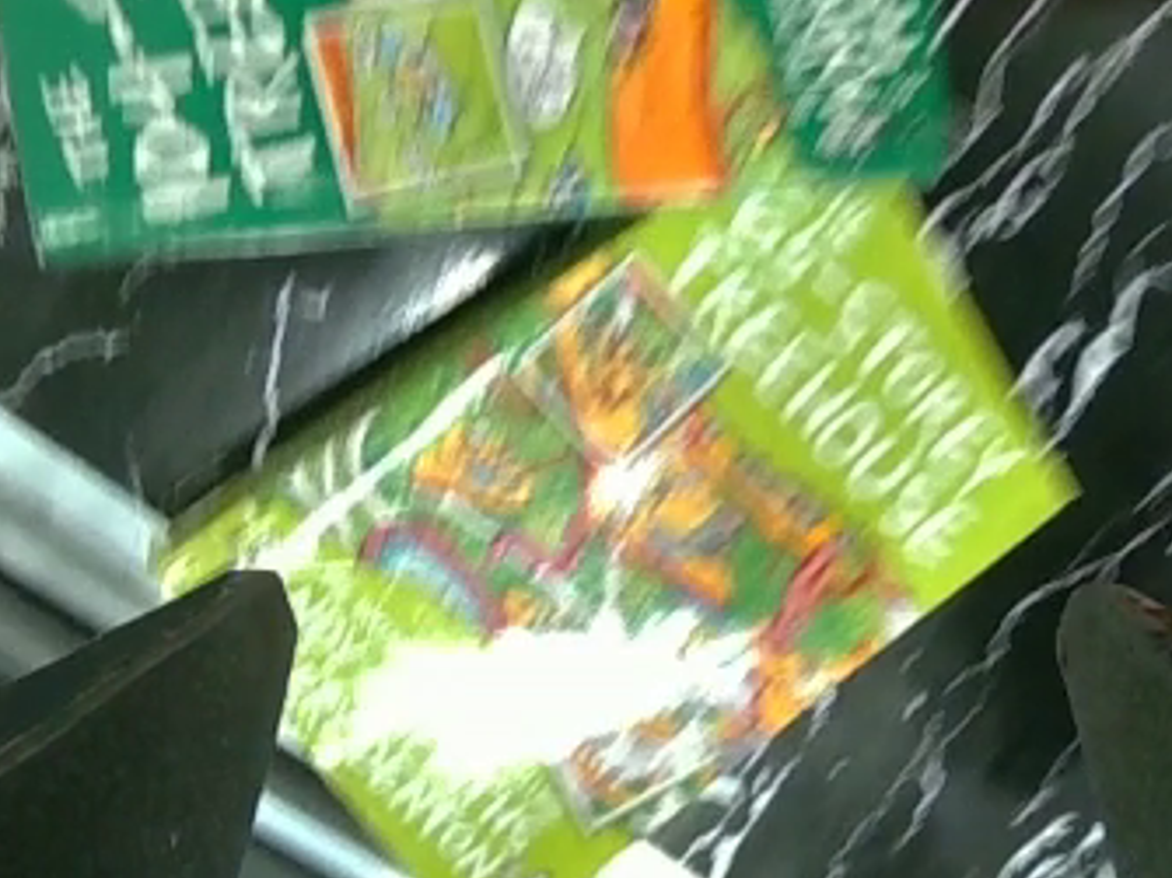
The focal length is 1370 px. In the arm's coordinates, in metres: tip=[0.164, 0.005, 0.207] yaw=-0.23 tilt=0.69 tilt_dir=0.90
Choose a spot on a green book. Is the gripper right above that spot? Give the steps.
Green book: at (624, 519)
Spot straight below the gripper: (404, 325)
Error right in the image ≈ 0.048 m
Error up in the image ≈ -0.046 m
Image right, in the arm's axes = (cos(yaw), sin(yaw)) = (cos(-0.23), sin(-0.23)) = (0.974, -0.228)
Image up, in the arm's axes = (-sin(yaw), cos(yaw)) = (0.228, 0.974)
Move = error right × image right + error up × image up = 0.048 × (0.974, -0.228) + (-0.046) × (0.228, 0.974) = (0.036, -0.056) m
Target = tip + move = (0.164, 0.005) + (0.036, -0.056) = (0.200, -0.051) m
Length of the move = √(0.036² + (-0.056)²) = 0.067 m
Lined up (within 0.02 m)? 0.067 ≥ 0.02, so no
